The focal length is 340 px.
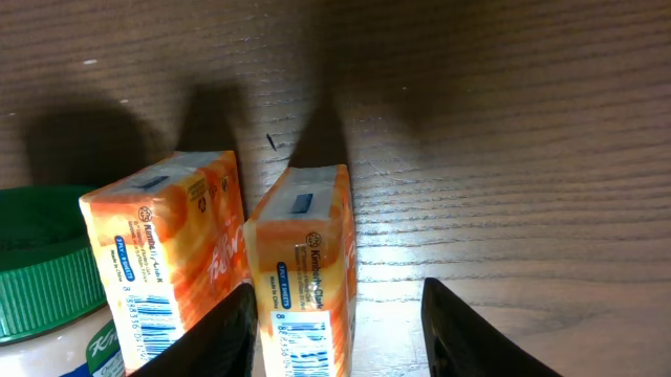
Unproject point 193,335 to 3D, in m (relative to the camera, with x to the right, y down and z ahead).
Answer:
(-0.029, 0.031, 0.070)

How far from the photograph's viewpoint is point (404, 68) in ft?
0.386

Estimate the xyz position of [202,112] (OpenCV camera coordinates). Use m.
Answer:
(-0.050, -0.029, 0.130)

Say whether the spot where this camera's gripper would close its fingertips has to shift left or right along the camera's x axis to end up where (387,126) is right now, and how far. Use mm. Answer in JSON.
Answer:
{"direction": "right", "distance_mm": 20}

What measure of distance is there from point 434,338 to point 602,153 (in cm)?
9.2

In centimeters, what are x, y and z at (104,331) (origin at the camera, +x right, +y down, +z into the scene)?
(-7.8, 4.9, 11.5)

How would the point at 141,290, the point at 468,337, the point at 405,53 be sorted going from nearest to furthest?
the point at 468,337, the point at 141,290, the point at 405,53

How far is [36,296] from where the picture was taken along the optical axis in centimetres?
9.6

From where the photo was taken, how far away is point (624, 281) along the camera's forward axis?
137 millimetres

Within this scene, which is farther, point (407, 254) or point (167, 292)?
point (407, 254)

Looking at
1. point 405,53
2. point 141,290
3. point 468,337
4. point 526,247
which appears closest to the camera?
point 468,337

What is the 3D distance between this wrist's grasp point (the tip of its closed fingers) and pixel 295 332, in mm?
12

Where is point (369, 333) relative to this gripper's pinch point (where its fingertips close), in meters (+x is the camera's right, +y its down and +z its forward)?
(0.018, 0.034, 0.063)

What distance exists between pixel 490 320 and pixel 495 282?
2.0cm

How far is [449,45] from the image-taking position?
11.4cm

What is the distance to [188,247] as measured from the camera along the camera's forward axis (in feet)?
0.319

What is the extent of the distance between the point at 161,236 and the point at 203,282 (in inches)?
0.91

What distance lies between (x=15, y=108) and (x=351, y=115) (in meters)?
0.136

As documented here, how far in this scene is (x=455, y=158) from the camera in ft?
0.415

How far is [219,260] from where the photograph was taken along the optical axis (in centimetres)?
11.5

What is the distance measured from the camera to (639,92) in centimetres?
11.3

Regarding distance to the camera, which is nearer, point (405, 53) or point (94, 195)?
point (94, 195)

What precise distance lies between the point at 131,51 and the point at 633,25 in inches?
6.71

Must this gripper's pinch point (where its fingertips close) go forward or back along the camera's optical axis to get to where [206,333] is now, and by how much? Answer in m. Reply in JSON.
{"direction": "back", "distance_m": 0.023}

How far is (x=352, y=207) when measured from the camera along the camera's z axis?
0.445 ft

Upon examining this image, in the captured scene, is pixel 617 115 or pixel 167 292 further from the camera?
pixel 617 115
